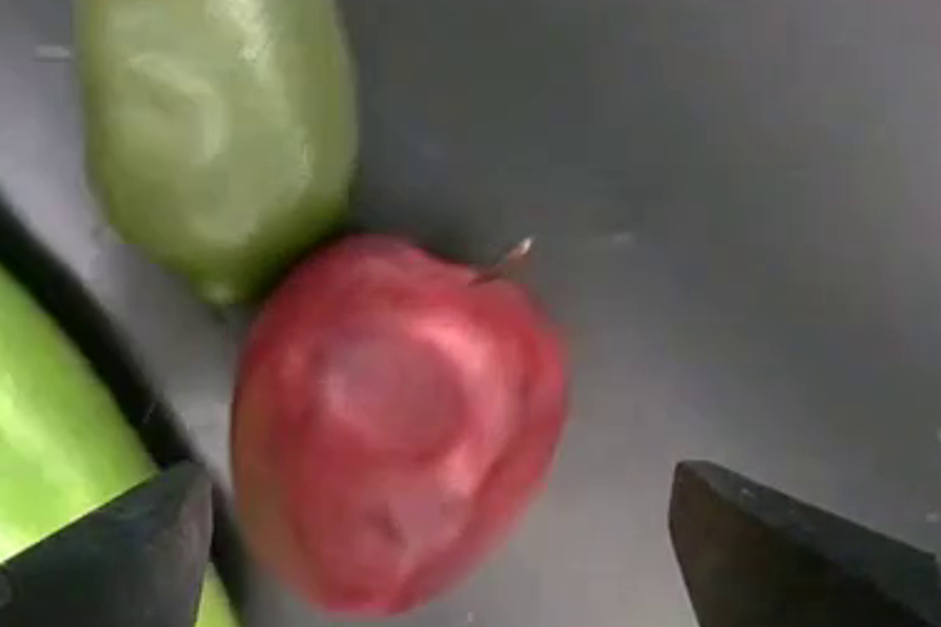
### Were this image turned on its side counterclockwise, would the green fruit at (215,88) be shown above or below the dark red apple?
below

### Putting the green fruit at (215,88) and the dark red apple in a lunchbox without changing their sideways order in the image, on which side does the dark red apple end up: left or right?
right

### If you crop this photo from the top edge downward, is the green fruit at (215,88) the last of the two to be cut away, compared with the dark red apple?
no

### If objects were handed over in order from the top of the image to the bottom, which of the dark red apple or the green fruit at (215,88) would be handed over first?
the green fruit

